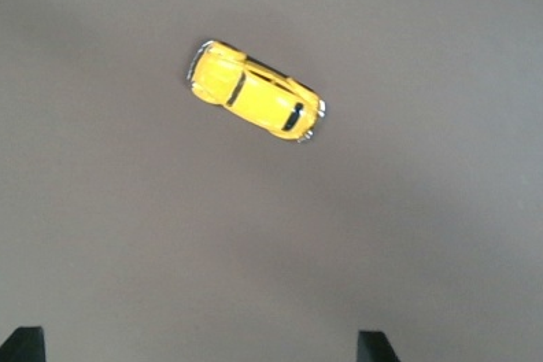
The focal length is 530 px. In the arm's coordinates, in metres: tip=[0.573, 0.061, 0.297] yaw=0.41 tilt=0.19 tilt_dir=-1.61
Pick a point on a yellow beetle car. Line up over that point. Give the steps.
Yellow beetle car: at (226, 78)
Going straight down, the gripper lands at: (252, 120)
Error right in the image ≈ -0.019 m
Error up in the image ≈ 0.040 m
Image right, in the arm's axes = (cos(yaw), sin(yaw)) = (cos(0.41), sin(0.41)) = (0.917, 0.399)
Image up, in the arm's axes = (-sin(yaw), cos(yaw)) = (-0.399, 0.917)
Move = error right · image right + error up · image up = -0.019 · (0.917, 0.399) + 0.040 · (-0.399, 0.917) = (-0.033, 0.029) m
Target = tip + move = (0.573, 0.061) + (-0.033, 0.029) = (0.540, 0.090) m
Distance to move = √((-0.033)² + 0.029²) = 0.044 m
Already lined up (within 0.02 m)? 0.044 ≥ 0.02, so no
